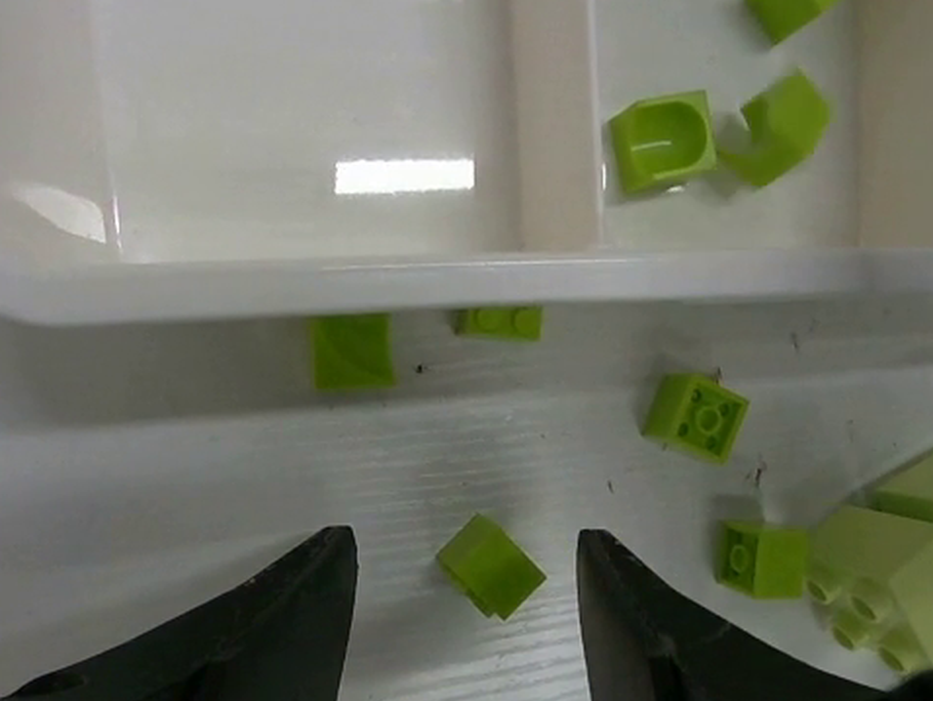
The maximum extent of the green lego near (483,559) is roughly 2.0 cm.
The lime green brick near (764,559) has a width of 2.1 cm.
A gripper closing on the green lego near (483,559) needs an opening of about 1.4 cm.
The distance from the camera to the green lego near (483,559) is 15.4 cm.
